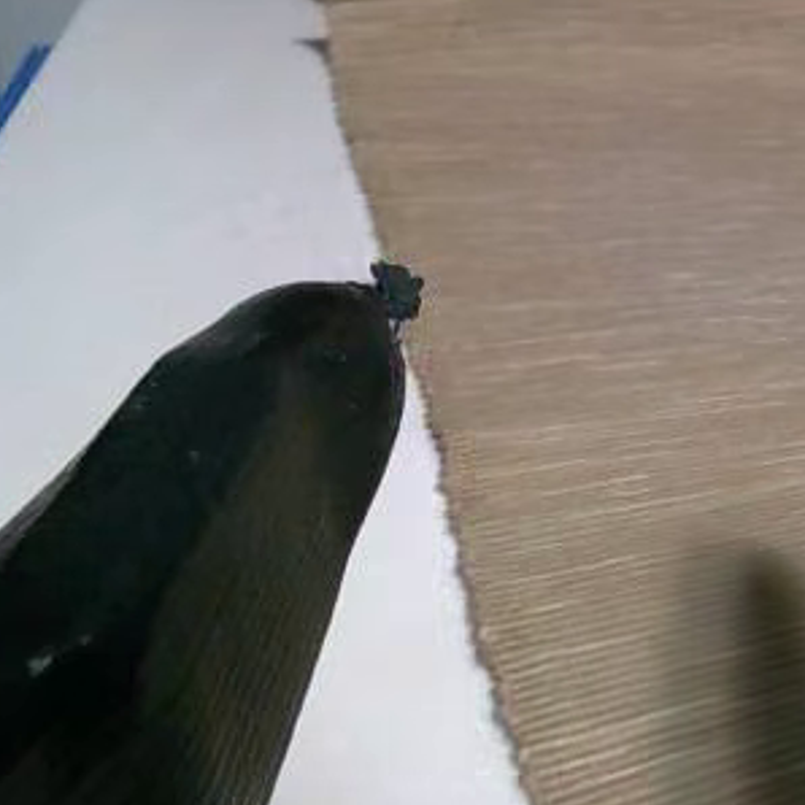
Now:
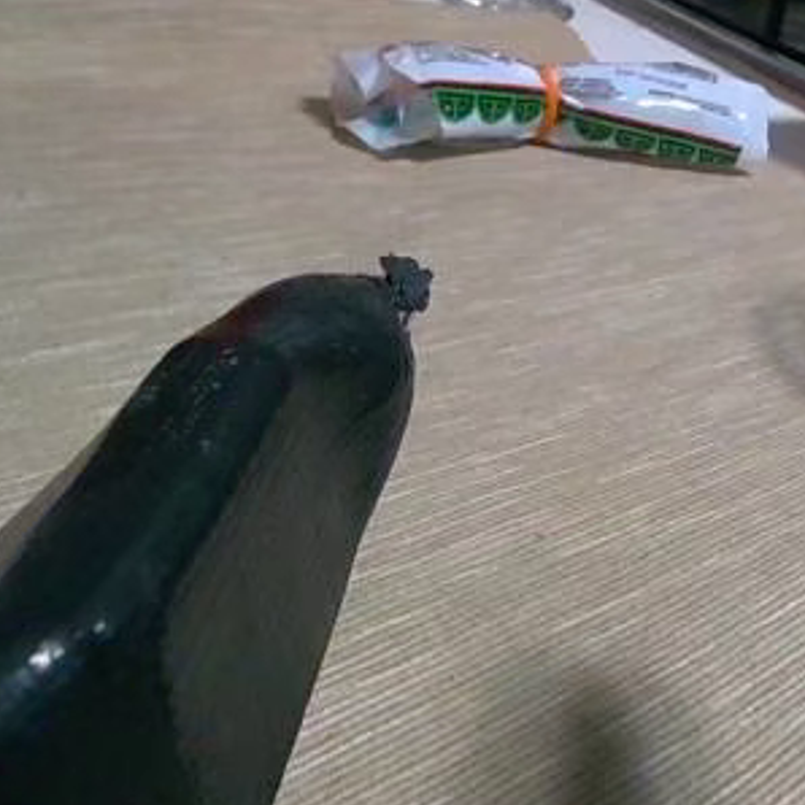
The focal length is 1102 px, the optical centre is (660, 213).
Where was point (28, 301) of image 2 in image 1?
[799, 276]
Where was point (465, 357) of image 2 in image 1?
out of view
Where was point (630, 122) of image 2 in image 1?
out of view
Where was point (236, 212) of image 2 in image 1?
out of view
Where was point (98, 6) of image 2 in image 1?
[768, 12]
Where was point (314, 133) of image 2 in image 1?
out of view
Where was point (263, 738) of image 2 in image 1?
on the gripper
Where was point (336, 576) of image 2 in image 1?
on the gripper
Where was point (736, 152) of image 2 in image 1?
out of view
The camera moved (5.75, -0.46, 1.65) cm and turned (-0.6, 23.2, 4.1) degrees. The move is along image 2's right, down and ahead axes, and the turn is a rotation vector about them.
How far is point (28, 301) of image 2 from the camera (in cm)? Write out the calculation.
Match in image 1: (799, 276)
Lens distortion: small
With the camera's turn undone = (799, 276) rotated by (0.6, -23.2, -4.1) degrees = (348, 272)
Parallax in x = 348 - 28 = 320 px
Pixels from centre = 348 - 660 = -312 px
Depth = (focal length * move right - pixels from centre * move ahead) / parallax = (1102 * 5.75 - (-312) * 1.65) / 320 = (6336.5 - (-514.8)) / 320 = 6851.3 / 320 = 21.4 cm
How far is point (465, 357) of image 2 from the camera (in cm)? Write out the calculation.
Match in image 1: out of view, so can't triangulate
Depth by eye: about 22.7 cm
